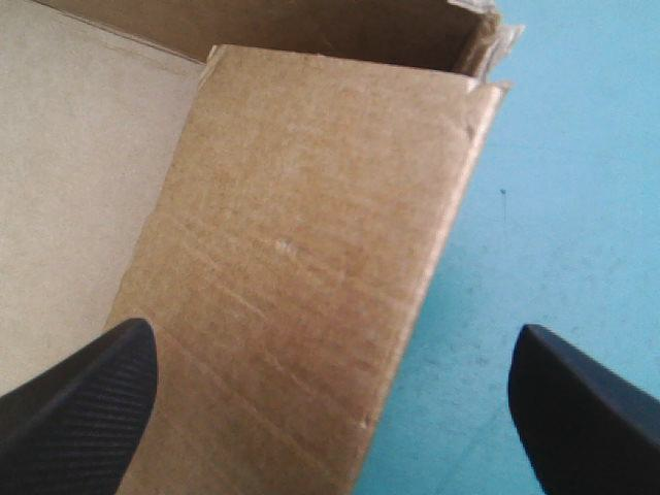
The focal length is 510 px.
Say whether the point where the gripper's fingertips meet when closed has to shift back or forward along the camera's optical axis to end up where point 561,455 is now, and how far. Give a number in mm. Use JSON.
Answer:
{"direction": "back", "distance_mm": 23}

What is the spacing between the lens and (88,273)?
21.8 centimetres

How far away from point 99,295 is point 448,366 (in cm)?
15.0

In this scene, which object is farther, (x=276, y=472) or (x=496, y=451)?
(x=496, y=451)

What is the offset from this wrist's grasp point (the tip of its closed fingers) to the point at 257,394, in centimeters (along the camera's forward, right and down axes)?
(0.1, -1.9, 0.9)

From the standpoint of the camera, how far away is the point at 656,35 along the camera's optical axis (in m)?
0.209

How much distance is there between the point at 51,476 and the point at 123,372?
26mm

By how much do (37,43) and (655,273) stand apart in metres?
0.275

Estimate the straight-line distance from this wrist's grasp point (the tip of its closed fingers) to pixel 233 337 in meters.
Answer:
0.028

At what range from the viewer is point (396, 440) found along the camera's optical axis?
21.4 centimetres

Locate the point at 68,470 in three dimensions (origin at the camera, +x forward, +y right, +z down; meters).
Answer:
(0.085, -0.043, 0.041)

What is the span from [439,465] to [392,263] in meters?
0.142

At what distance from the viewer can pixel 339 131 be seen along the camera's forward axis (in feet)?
0.413

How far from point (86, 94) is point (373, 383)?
0.182 meters

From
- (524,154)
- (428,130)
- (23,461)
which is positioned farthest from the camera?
(524,154)

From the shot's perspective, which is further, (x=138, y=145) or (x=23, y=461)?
(x=138, y=145)

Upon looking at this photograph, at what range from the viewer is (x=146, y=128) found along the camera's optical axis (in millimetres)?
218

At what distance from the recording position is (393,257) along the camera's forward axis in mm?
110

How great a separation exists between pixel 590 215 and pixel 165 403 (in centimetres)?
17.5

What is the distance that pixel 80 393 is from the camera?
88 millimetres

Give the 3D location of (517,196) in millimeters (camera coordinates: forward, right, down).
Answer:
(211, 78, -11)

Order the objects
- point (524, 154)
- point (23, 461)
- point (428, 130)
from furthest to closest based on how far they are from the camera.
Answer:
point (524, 154), point (428, 130), point (23, 461)

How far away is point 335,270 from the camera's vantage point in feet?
0.387

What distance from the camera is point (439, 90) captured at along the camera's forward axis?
0.366 ft

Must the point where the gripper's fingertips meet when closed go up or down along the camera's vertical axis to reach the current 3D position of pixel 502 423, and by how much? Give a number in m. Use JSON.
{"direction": "down", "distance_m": 0.050}

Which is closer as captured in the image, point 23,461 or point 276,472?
point 23,461

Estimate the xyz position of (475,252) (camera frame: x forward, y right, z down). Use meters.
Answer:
(0.212, 0.061, 0.012)
